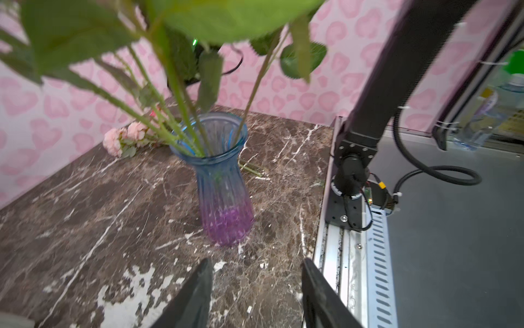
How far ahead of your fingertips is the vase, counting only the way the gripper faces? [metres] It's 0.168 m.
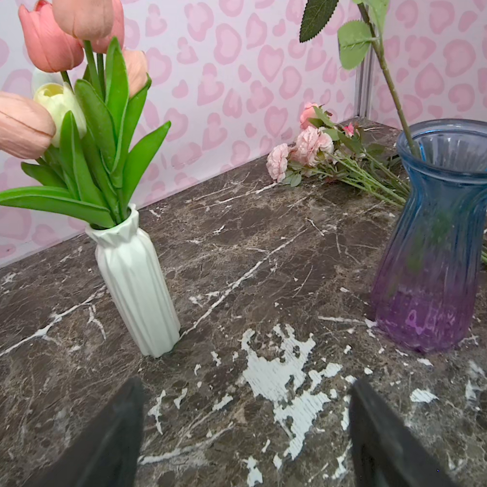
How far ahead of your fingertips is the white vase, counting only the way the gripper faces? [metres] It's 0.203 m.
